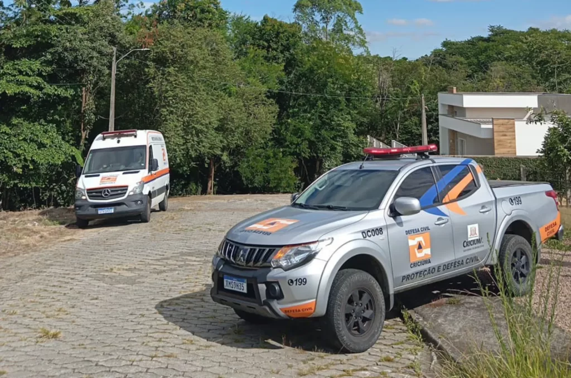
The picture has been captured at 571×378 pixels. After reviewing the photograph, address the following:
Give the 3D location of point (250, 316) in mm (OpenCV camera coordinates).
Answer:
(-396, 1448, 6492)

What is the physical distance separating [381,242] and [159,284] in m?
4.35

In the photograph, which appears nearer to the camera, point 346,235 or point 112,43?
point 346,235

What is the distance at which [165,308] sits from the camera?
7.43 m

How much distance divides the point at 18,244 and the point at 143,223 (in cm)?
377

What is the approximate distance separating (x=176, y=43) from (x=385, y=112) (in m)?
29.0

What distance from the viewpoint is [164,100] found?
3073 cm

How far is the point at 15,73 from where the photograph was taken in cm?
2653

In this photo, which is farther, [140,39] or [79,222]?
[140,39]

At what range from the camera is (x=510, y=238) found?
7145 mm

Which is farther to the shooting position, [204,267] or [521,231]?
[204,267]

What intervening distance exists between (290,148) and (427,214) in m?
37.3

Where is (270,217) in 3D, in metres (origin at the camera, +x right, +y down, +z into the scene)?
(-0.16, 0.31, 6.23)

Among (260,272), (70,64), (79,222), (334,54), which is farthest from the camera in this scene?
(334,54)

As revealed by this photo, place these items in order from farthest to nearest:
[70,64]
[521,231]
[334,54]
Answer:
1. [334,54]
2. [70,64]
3. [521,231]

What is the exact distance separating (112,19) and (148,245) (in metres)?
20.9

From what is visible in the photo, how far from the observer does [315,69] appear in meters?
44.1

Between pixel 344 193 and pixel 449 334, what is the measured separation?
191cm

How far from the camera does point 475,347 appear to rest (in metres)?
4.69

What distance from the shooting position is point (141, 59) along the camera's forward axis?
31453 mm

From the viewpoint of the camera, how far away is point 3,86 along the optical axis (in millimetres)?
26031

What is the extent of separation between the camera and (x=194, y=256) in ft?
36.4

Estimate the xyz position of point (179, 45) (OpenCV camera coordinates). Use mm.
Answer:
(-5635, -7628, 30469)
